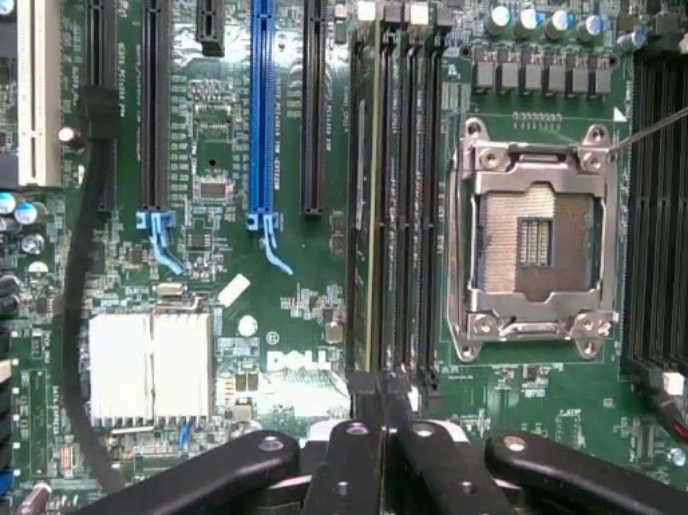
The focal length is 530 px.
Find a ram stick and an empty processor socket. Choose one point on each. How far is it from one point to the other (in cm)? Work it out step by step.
Ram stick: at (362, 197), depth ≈ 21.9 cm
Empty processor socket: at (533, 230), depth ≈ 22.8 cm
Difference in the image plane ≈ 7.6 cm
Depth difference = 22.8 - 21.9 = 0.9 cm
Distance = √(difference in the image plane² + depth difference²) = √(7.6² + 0.9²) = 7.7 cm
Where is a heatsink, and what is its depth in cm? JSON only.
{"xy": [150, 363], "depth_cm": 20.6}
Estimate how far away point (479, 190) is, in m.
0.22
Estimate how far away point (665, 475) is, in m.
0.25
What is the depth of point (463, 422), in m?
0.23
